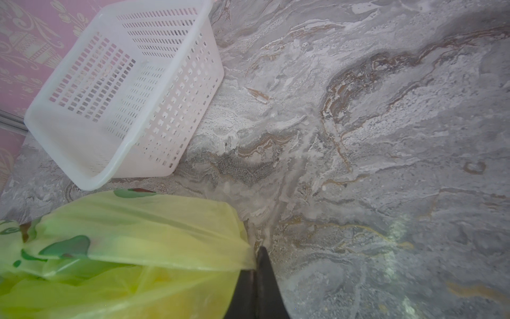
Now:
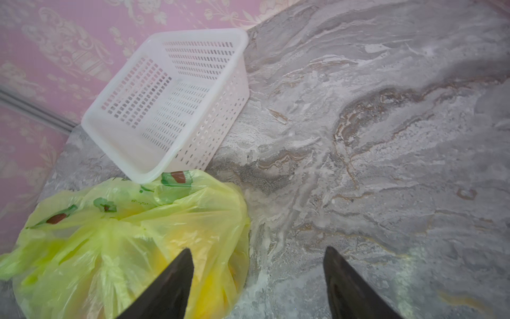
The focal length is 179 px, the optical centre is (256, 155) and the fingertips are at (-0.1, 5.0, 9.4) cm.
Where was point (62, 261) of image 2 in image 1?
out of view
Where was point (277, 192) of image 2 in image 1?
[260, 182]
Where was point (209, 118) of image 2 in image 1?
[174, 103]
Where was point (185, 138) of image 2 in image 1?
[140, 129]
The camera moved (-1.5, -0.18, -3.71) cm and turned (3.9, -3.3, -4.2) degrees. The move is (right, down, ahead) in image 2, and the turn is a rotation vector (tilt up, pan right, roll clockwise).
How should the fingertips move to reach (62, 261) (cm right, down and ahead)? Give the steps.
In image 1: out of view, so can't triangulate
Estimated depth ≈ 18.5 cm
Right of the camera ≈ -20.1 cm
Down from the camera ≈ 10.3 cm
Offset = (right, down, depth) − fingertips = (-20.1, 10.3, 18.5) − (-0.1, 5.0, 9.4) = (-20.0, 5.3, 9.1) cm
Is that point where the fingertips would close? no
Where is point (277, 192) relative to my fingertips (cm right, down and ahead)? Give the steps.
In image 1: (260, 182)
Lens distortion: small
With the camera's turn undone = (260, 182) rotated by (-3.9, 3.3, 4.2) degrees = (268, 195)
Parallax in x = 268 − 277 = -9 px, too small to triangulate
Estimated depth ≈ 26.0 cm
Right of the camera ≈ 3.0 cm
Down from the camera ≈ 5.0 cm
Offset = (right, down, depth) − fingertips = (3.0, 5.0, 26.0) − (-0.1, 5.0, 9.4) = (3.1, 0.0, 16.6) cm
Is that point where the fingertips would close? no
